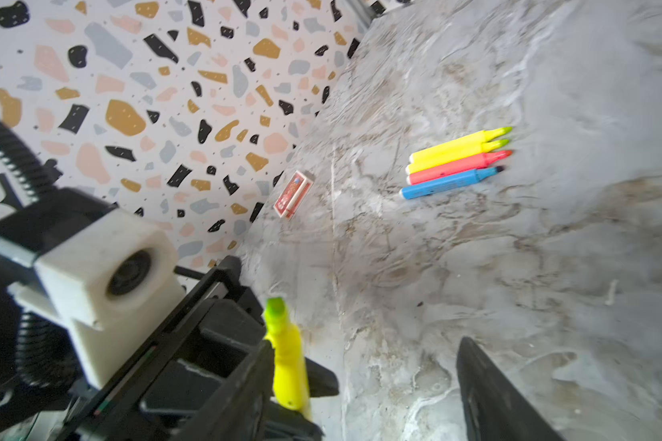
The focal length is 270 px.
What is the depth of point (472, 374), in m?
0.08
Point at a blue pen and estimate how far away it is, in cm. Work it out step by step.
Pixel: (458, 180)
Edges: (401, 195), (503, 168)
Size in pixels = √((503 - 401)² + (195 - 168)²) = 106 px
Physical size ≈ 11.7 cm
Distance from the camera = focal length × physical size / size in pixels = 270 × 11.7 / 106 = 29.8 cm
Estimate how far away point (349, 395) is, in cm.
28.2
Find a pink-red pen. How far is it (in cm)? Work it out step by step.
Pixel: (476, 162)
Edges: (406, 178), (510, 154)
Size in pixels = √((510 - 406)² + (178 - 154)²) = 107 px
Physical size ≈ 11.8 cm
Distance from the camera = focal length × physical size / size in pixels = 270 × 11.8 / 107 = 29.8 cm
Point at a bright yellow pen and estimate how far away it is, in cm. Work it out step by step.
Pixel: (484, 135)
Edges: (409, 158), (511, 128)
Size in pixels = √((511 - 409)² + (158 - 128)²) = 106 px
Physical size ≈ 12.1 cm
Distance from the camera = focal length × physical size / size in pixels = 270 × 12.1 / 106 = 30.8 cm
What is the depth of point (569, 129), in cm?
25.3
